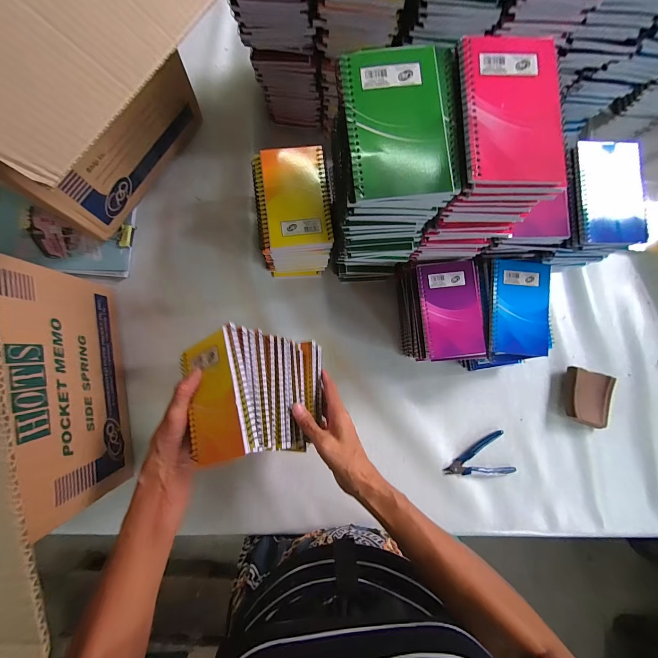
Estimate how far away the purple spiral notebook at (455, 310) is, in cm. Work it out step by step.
Endpoints: (446, 262), (457, 360)
Physical size ≈ 13.6 cm
Apparent size = √((457 - 446)² + (360 - 262)²) = 99 px
Focal length ≈ 300 px
Distance from the camera = focal length · physical size / apparent size = 300 · 13.6 / 99 = 41.2 cm
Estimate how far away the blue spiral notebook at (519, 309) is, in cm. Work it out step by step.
Endpoints: (522, 260), (522, 358)
Physical size ≈ 13.6 cm
Apparent size = 358 - 260 = 98 px
Distance from the camera = focal length · physical size / apparent size = 300 · 13.6 / 98 = 41.6 cm
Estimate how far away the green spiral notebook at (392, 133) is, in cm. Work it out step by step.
Endpoints: (399, 47), (399, 200)
Physical size ≈ 12.7 cm
Apparent size = 200 - 47 = 153 px
Distance from the camera = focal length · physical size / apparent size = 300 · 12.7 / 153 = 24.9 cm
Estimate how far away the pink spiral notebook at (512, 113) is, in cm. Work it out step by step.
Endpoints: (501, 36), (513, 187)
Physical size ≈ 13.0 cm
Apparent size = √((513 - 501)² + (187 - 36)²) = 151 px
Distance from the camera = focal length · physical size / apparent size = 300 · 13.0 / 151 = 25.8 cm
